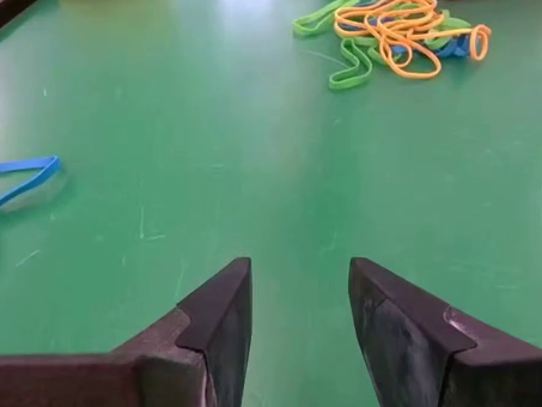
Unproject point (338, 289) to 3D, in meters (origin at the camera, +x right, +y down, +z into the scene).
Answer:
(0.032, 0.042, 0.188)

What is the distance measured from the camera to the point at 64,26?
0.403 m

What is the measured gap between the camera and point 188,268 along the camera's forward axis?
201mm

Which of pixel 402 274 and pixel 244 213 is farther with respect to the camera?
pixel 244 213

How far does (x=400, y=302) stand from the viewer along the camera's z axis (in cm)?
7.7

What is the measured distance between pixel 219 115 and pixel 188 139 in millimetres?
32

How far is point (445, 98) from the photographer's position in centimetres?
28.4

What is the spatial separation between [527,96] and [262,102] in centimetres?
19.2

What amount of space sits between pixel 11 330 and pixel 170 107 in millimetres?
184

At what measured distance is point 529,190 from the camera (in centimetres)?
22.3

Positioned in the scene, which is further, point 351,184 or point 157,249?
point 351,184

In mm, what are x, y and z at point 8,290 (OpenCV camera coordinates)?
(-137, 45, 197)

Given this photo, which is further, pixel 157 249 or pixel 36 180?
pixel 36 180

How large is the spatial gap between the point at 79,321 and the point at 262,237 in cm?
10.0

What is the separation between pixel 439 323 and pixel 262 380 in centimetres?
11.4

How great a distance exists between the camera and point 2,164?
0.256 metres

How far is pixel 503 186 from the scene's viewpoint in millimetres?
226

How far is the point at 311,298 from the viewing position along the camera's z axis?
0.609ft

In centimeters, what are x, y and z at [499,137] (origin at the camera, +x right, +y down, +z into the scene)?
(14.9, -4.3, 25.4)

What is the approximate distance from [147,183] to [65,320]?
0.094 m

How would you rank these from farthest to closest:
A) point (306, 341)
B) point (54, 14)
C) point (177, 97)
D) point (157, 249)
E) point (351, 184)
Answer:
1. point (54, 14)
2. point (177, 97)
3. point (351, 184)
4. point (157, 249)
5. point (306, 341)

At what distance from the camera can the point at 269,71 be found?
32.2 centimetres

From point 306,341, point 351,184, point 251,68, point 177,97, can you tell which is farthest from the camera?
point 251,68
